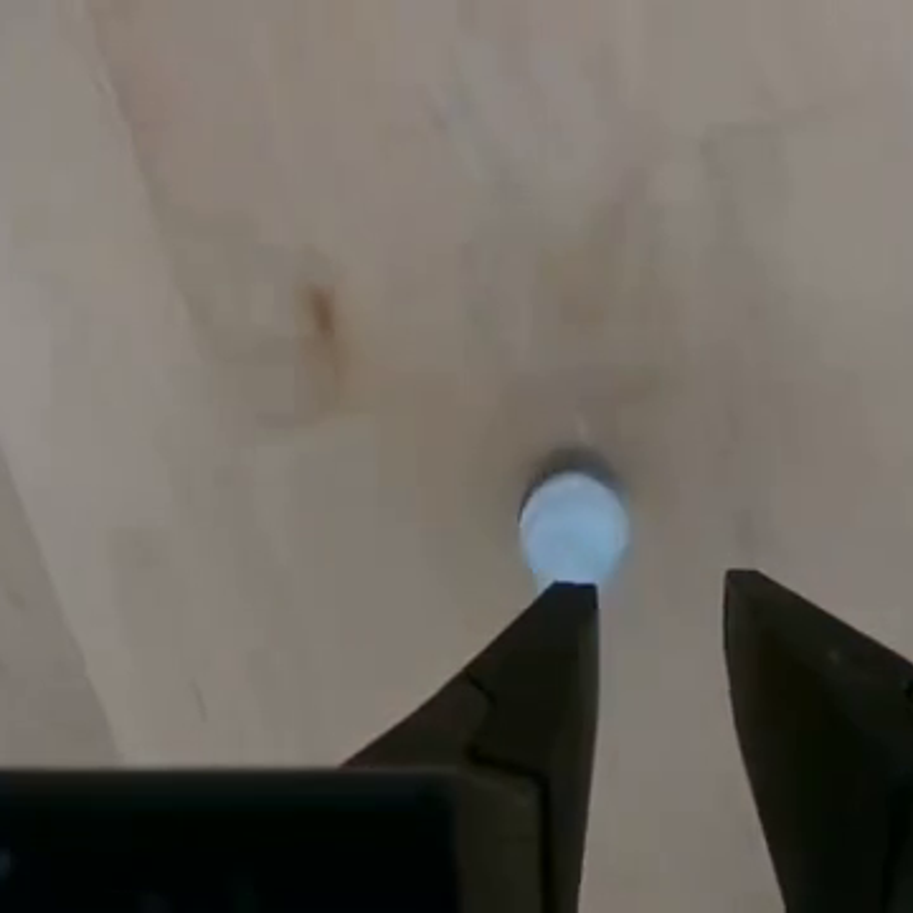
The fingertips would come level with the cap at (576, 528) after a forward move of 3.4 cm.
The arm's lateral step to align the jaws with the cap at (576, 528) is 1.2 cm to the left.
